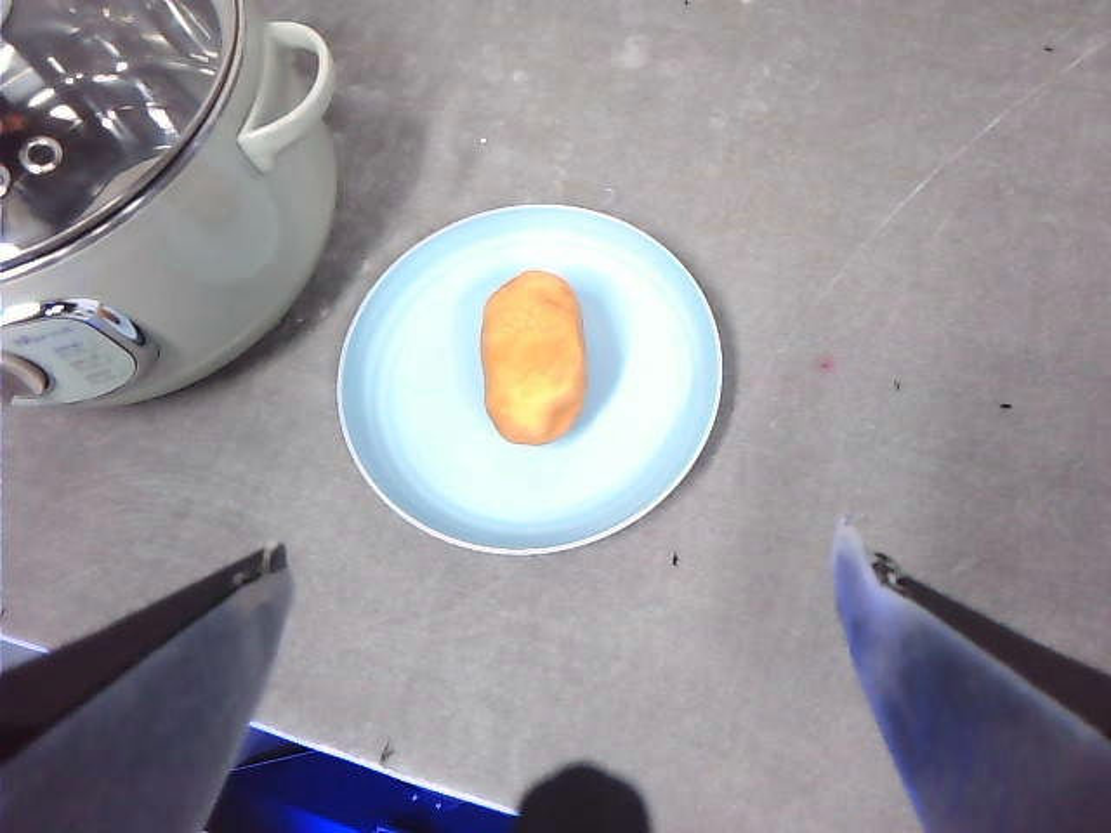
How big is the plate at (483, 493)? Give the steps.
True span ≈ 19.9 cm
Edges: (339, 379), (721, 379)
Apparent span = 721 - 339 = 382 px
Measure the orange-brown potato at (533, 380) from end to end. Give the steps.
True span ≈ 8.7 cm
Edges: (533, 271), (533, 443)
Apparent span = 443 - 271 = 172 px
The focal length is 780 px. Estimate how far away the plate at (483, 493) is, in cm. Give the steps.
Distance = focal length · true span / apparent span = 780 · 19.9 / 382 = 40.6 cm
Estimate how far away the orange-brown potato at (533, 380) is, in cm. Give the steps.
Distance = focal length · true span / apparent span = 780 · 8.7 / 172 = 39.5 cm
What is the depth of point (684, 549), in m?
0.39
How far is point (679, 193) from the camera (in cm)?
46.4
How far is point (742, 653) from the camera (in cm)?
36.7
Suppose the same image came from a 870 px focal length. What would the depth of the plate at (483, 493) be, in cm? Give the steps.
Distance = focal length · true span / apparent span = 870 · 19.9 / 382 = 45.3 cm
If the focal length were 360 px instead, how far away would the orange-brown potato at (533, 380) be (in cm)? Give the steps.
Distance = focal length · true span / apparent span = 360 · 8.7 / 172 = 18.2 cm
